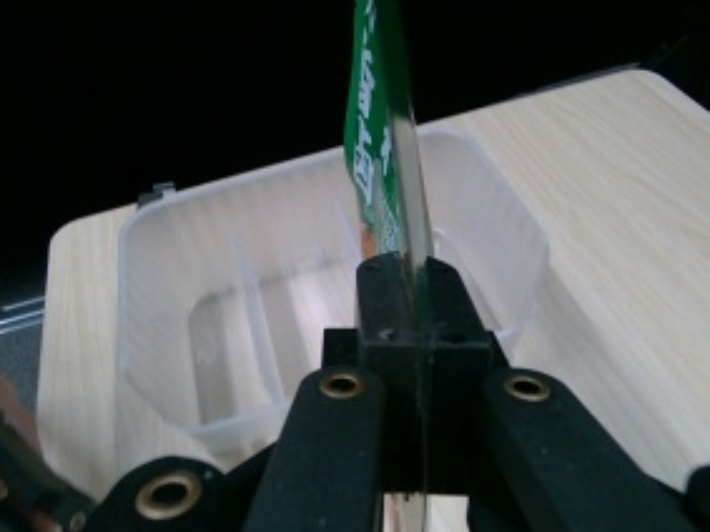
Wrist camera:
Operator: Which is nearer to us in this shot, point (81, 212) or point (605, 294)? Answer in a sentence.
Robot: In this photo, of point (81, 212) and point (605, 294), the one closer to the camera is point (605, 294).
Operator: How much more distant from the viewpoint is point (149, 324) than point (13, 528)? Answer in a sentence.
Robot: The difference in camera distance, point (149, 324) minus point (13, 528), is 13.6 cm.
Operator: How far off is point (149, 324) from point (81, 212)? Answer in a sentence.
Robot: The 3D distance between point (81, 212) and point (149, 324) comes to 85.0 cm.
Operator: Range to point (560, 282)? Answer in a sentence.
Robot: The depth of point (560, 282) is 39.6 cm.
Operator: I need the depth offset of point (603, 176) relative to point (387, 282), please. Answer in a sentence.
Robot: The distance from the camera to point (603, 176) exceeds that to point (387, 282) by 36.6 cm.
